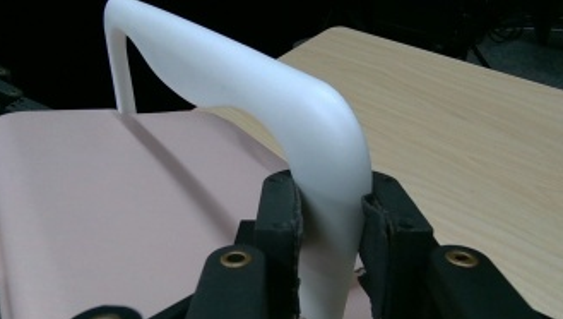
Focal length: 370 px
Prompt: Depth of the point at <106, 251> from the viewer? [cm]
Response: roughly 13.2 cm

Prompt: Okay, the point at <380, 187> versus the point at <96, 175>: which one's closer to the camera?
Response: the point at <380, 187>

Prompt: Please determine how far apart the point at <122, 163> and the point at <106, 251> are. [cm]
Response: roughly 7.3 cm

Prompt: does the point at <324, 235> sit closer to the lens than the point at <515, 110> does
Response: yes

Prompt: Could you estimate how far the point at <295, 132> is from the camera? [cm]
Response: roughly 9.1 cm

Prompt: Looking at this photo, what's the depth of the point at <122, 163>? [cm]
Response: roughly 19.4 cm

